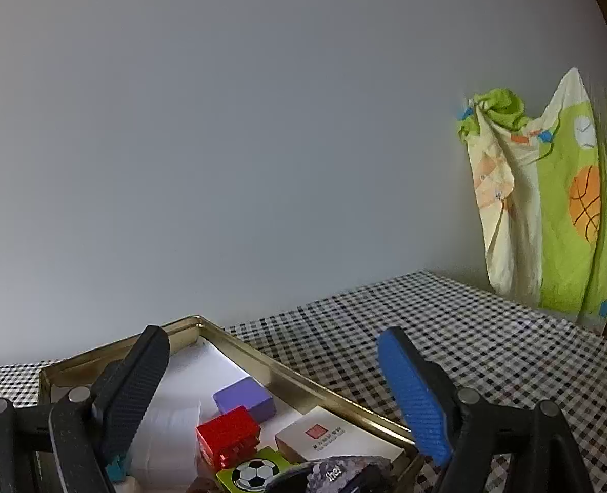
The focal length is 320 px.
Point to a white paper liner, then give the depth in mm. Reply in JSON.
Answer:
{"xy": [213, 363], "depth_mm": 302}

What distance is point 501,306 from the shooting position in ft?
1.145

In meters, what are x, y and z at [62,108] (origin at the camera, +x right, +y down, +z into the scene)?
(-0.309, -0.182, 0.291)

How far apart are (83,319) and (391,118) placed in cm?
54.7

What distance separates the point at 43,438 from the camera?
45mm

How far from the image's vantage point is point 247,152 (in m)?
0.393

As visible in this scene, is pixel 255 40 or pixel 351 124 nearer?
pixel 255 40

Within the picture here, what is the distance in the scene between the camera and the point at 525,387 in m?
0.205

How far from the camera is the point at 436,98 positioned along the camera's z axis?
0.483m

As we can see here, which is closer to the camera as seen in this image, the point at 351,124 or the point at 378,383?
the point at 378,383

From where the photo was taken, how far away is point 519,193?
49.0 cm

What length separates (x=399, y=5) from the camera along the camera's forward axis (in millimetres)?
428

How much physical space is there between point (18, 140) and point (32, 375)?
12.73 inches

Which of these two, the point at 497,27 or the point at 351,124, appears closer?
the point at 351,124

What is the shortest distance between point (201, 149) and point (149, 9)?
22.9cm

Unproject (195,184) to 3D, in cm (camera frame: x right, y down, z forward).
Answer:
(-13.5, -7.9, 37.6)

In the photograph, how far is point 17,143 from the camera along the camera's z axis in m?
0.273

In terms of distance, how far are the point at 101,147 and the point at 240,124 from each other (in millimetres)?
185
